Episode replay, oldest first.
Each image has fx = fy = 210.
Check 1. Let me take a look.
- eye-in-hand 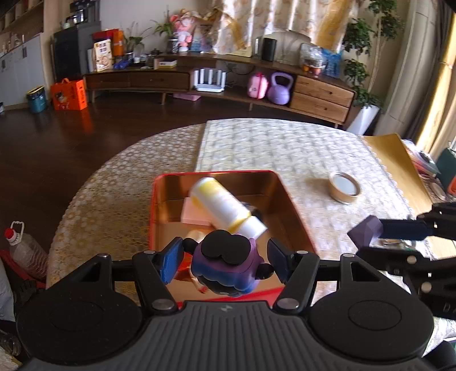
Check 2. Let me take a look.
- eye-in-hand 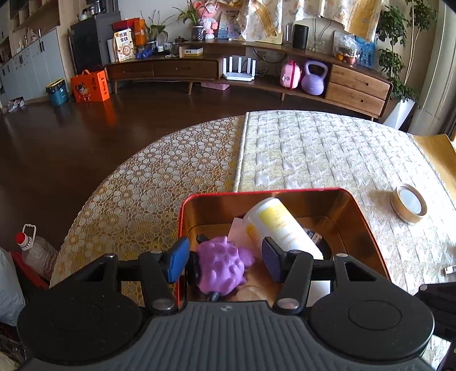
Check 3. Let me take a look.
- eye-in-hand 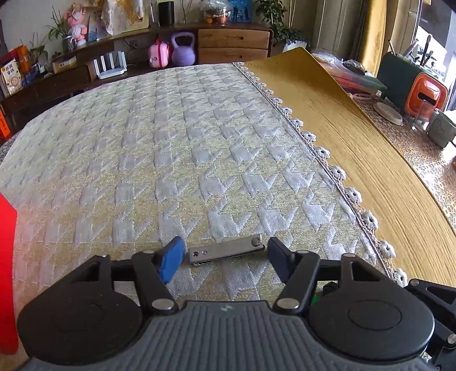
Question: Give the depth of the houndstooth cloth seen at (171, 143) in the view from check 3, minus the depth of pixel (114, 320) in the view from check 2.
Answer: 20.3cm

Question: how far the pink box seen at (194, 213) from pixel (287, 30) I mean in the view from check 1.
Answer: About 178.4cm

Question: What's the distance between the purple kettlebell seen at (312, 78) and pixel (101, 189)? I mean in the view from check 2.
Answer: About 156.9cm

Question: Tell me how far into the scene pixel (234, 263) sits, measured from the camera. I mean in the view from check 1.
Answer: About 12.3cm

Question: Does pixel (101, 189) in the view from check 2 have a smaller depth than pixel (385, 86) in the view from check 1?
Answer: Yes

